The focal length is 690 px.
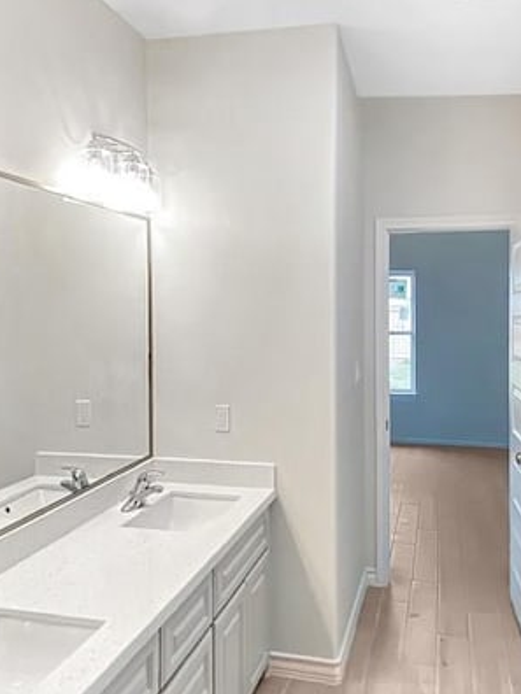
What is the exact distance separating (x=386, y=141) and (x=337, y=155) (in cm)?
106

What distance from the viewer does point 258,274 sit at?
2.95m

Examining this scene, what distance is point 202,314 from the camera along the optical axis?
9.94ft

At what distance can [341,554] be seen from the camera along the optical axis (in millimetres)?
3008

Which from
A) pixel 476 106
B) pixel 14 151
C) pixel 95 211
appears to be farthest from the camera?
pixel 476 106

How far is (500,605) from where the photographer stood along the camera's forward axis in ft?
12.1

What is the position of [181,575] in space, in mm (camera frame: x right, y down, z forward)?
(-231, 685, 2037)

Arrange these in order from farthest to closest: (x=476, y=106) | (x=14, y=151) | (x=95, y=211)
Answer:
1. (x=476, y=106)
2. (x=95, y=211)
3. (x=14, y=151)

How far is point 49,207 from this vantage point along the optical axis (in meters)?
2.39

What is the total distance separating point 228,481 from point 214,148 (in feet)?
4.70

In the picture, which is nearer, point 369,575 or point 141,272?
point 141,272

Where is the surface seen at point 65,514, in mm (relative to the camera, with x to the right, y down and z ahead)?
(-675, 590, 2425)

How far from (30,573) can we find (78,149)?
1.46 metres

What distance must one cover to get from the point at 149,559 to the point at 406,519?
3554 mm

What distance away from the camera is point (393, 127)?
3.86 m

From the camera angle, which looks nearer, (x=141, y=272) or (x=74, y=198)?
(x=74, y=198)

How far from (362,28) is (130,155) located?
1.10 m

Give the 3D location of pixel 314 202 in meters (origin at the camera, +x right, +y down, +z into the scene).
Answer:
(0.23, -0.59, 2.87)

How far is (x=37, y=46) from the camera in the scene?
2.30m

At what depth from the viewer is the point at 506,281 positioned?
8083 mm

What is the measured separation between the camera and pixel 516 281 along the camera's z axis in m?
3.63

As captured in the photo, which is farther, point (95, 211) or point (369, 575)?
point (369, 575)

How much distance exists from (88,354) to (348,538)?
1.52 m
